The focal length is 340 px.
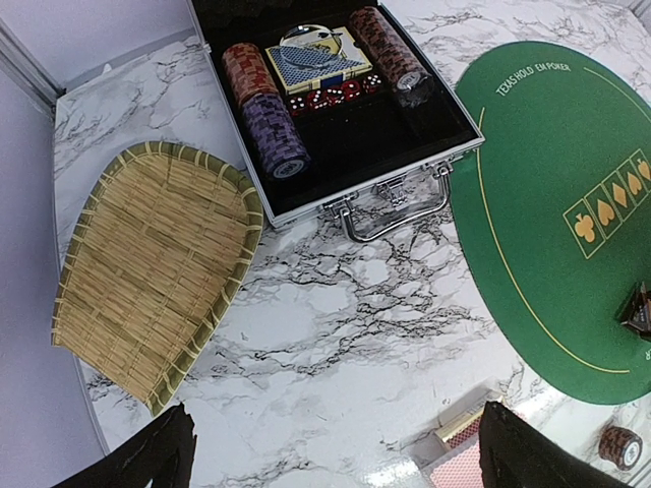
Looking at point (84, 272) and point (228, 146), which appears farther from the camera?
point (228, 146)

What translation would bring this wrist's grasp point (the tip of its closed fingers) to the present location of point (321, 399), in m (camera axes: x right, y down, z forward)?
(-0.009, 0.067, 0.169)

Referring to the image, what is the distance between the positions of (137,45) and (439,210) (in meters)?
0.422

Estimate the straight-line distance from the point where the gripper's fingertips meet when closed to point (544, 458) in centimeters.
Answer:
5.9

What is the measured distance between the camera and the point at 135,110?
311 mm

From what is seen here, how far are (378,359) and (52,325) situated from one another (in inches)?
11.49

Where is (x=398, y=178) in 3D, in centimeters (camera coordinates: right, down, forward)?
(5.4, -5.9, 27.0)

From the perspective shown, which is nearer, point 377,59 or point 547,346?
point 547,346

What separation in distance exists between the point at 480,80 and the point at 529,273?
22.3cm

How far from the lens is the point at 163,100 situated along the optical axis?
1.033ft

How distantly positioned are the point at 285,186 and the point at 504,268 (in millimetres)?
209

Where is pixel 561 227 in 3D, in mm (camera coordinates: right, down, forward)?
(239, -25, 301)

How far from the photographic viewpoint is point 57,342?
9.16 inches

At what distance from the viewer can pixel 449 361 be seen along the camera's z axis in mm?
272

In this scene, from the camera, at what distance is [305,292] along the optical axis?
28.0 cm

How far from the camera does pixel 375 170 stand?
269 mm

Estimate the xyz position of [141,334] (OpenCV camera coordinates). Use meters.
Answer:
(-0.157, 0.069, 0.249)

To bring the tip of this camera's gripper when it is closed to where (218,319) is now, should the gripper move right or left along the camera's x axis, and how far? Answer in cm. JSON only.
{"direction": "left", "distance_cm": 8.4}

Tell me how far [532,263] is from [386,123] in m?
0.194

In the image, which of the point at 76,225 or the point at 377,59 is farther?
the point at 377,59

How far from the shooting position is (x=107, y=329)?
24.5 centimetres

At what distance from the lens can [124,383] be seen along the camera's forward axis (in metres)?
0.231

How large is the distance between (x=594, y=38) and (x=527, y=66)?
239 mm

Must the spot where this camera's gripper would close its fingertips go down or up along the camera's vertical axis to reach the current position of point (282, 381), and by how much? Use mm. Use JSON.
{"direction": "down", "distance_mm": 53}

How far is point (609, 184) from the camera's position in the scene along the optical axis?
317mm
